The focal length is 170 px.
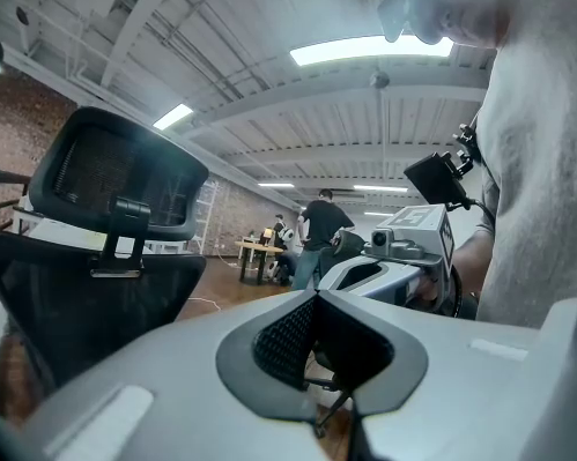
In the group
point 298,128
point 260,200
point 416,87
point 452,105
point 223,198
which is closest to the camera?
point 416,87

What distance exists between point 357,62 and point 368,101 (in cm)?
64.2

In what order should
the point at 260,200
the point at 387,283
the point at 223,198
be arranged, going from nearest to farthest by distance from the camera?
1. the point at 387,283
2. the point at 223,198
3. the point at 260,200

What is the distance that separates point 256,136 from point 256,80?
5.390 feet

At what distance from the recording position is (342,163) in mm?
3948

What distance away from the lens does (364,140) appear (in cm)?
282.2

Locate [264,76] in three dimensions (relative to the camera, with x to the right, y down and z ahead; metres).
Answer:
(-0.397, -2.052, 1.840)

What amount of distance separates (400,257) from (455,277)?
116 millimetres

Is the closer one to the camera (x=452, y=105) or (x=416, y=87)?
(x=416, y=87)

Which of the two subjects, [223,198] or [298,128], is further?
[223,198]

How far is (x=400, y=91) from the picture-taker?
126.8 centimetres

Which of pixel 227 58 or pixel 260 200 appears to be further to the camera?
pixel 260 200

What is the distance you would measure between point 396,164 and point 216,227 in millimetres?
5165

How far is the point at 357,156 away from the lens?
302.3cm

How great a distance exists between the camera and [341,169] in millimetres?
4281

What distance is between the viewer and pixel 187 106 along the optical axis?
187.0cm

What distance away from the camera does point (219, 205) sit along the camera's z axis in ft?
16.800

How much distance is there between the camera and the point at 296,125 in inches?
112.29

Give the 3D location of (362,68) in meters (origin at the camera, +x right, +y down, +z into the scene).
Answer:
(0.799, -1.846, 1.373)

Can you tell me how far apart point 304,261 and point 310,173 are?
3.547 m

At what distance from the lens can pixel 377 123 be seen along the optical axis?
2242 millimetres

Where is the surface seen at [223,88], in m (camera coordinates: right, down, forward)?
(-1.089, -2.168, 2.157)

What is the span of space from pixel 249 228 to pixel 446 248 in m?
6.377
